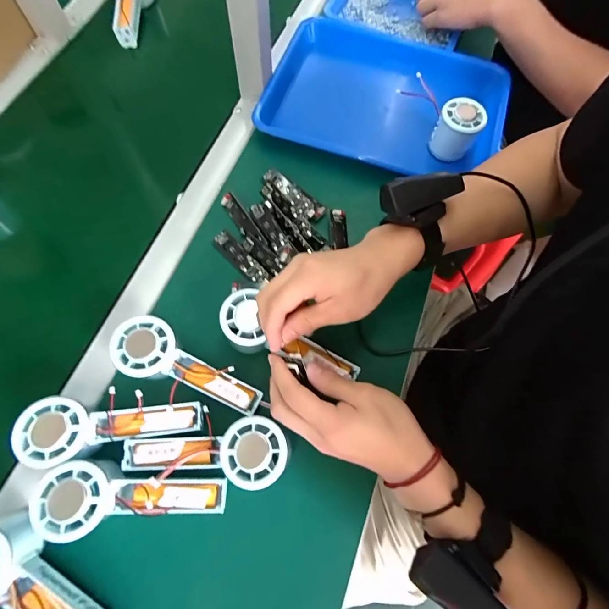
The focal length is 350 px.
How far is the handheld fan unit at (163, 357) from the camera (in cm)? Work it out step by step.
Opposite edges: (109, 343), (262, 393)
True span ≈ 15.8 cm
Apparent span = √((262 − 109)² + (393 − 343)²) = 161 px
Distance from the camera = focal length × true span ÷ apparent span = 350 × 15.8 ÷ 161 = 34.3 cm
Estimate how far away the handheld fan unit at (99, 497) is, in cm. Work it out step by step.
Opposite edges: (29, 519), (226, 480)
True span ≈ 18.2 cm
Apparent span = √((226 − 29)² + (519 − 480)²) = 201 px
Distance from the camera = focal length × true span ÷ apparent span = 350 × 18.2 ÷ 201 = 31.7 cm
